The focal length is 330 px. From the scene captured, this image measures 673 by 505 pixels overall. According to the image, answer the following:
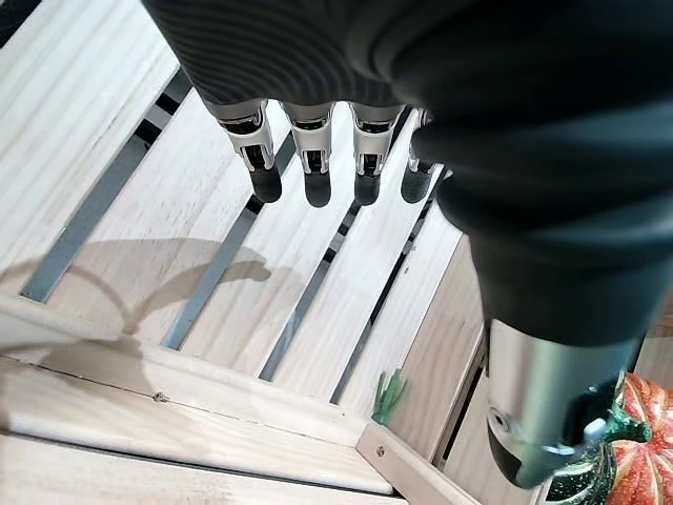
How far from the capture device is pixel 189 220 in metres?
0.22

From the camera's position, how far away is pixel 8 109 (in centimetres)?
16.4

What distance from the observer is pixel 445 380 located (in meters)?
0.30

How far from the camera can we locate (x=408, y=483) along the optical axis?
0.791 ft

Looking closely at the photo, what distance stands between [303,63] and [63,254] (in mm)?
187

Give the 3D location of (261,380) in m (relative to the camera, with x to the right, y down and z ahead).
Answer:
(-0.061, 0.080, 0.245)

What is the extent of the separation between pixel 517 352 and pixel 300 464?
0.620ft

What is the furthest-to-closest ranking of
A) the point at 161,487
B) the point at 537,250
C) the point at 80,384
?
the point at 80,384 > the point at 161,487 > the point at 537,250

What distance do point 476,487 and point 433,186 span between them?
0.25m

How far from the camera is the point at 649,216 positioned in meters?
0.05

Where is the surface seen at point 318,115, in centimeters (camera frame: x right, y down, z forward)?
(-1.0, -6.1, 12.8)

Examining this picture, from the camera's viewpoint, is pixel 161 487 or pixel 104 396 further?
pixel 104 396

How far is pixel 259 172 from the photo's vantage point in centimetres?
15.3

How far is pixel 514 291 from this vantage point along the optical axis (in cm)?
6.0

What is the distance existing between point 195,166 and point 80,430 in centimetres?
15.6

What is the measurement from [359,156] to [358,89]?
3.07 inches

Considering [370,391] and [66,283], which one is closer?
[66,283]

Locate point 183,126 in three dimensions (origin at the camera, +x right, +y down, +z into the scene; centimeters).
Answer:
(-10.1, -9.2, 20.8)

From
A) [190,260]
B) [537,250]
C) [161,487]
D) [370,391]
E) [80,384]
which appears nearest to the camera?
[537,250]

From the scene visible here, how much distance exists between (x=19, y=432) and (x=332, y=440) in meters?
0.20

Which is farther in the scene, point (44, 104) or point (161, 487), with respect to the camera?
point (44, 104)

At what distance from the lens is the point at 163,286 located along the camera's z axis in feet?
0.70

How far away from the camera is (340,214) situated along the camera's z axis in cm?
27.1
